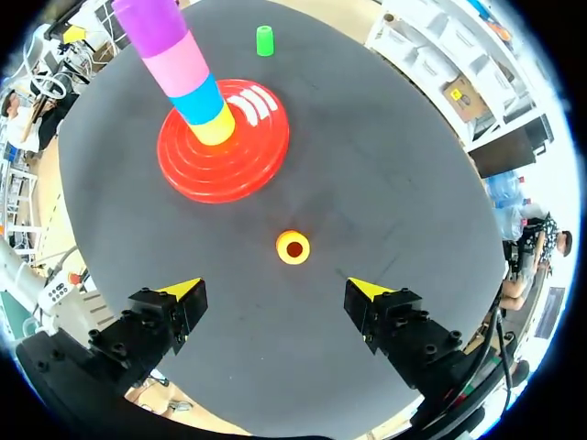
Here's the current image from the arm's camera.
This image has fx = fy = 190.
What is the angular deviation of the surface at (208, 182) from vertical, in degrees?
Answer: 85 deg.
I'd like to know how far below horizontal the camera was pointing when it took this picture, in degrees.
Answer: 85 deg.
